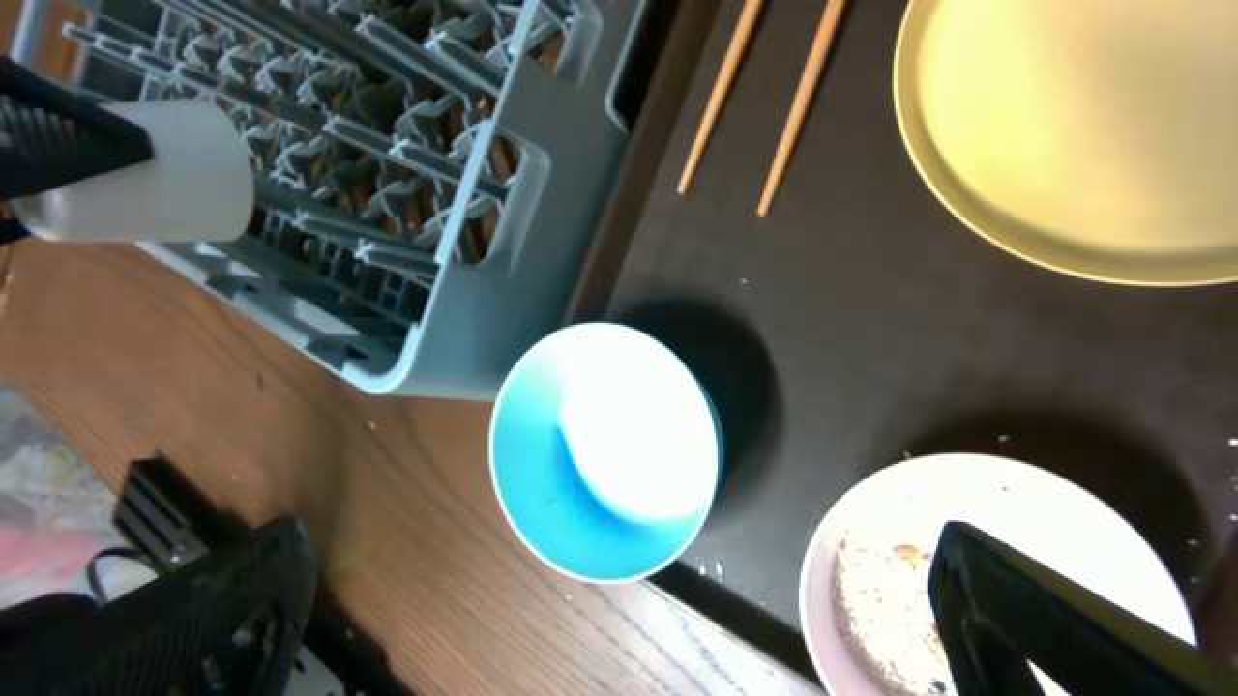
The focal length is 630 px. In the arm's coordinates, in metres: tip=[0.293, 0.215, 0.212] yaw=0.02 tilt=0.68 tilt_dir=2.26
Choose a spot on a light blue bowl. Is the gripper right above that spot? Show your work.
Light blue bowl: at (604, 505)
Spot straight below the gripper: (828, 461)
Error right in the picture: about -0.115 m
Error up in the picture: about -0.028 m
Picture right, in the arm's axes = (cos(yaw), sin(yaw)) = (cos(0.02), sin(0.02)) = (1.000, 0.020)
Picture up, in the arm's axes = (-sin(yaw), cos(yaw)) = (-0.020, 1.000)
Move = error right * picture right + error up * picture up = -0.115 * (1.000, 0.020) + (-0.028) * (-0.020, 1.000) = (-0.114, -0.030) m
Target = tip + move = (0.293, 0.215) + (-0.114, -0.030) = (0.179, 0.185) m
Length of the move = sqrt((-0.114)^2 + (-0.030)^2) = 0.118 m
Lined up (within 0.02 m)? 0.118 >= 0.02, so no
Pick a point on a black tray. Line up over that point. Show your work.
Black tray: at (883, 345)
Spot straight below the gripper: (828, 461)
Error right in the picture: about 0.025 m
Error up in the picture: about 0.054 m
Picture right, in the arm's axes = (cos(yaw), sin(yaw)) = (cos(0.02), sin(0.02)) = (1.000, 0.020)
Picture up, in the arm's axes = (-sin(yaw), cos(yaw)) = (-0.020, 1.000)
Move = error right * picture right + error up * picture up = 0.025 * (1.000, 0.020) + 0.054 * (-0.020, 1.000) = (0.024, 0.054) m
Target = tip + move = (0.293, 0.215) + (0.024, 0.054) = (0.317, 0.269) m
Length of the move = sqrt(0.024^2 + 0.054^2) = 0.059 m
Already lined up (within 0.02 m)? 0.059 >= 0.02, so no
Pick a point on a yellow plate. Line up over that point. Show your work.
Yellow plate: at (1068, 95)
Spot straight below the gripper: (828, 461)
Error right in the picture: about 0.099 m
Error up in the picture: about 0.151 m
Picture right, in the arm's axes = (cos(yaw), sin(yaw)) = (cos(0.02), sin(0.02)) = (1.000, 0.020)
Picture up, in the arm's axes = (-sin(yaw), cos(yaw)) = (-0.020, 1.000)
Move = error right * picture right + error up * picture up = 0.099 * (1.000, 0.020) + 0.151 * (-0.020, 1.000) = (0.096, 0.153) m
Target = tip + move = (0.293, 0.215) + (0.096, 0.153) = (0.389, 0.368) m
Length of the move = sqrt(0.096^2 + 0.153^2) = 0.181 m
Already lined up (within 0.02 m)? 0.181 >= 0.02, so no
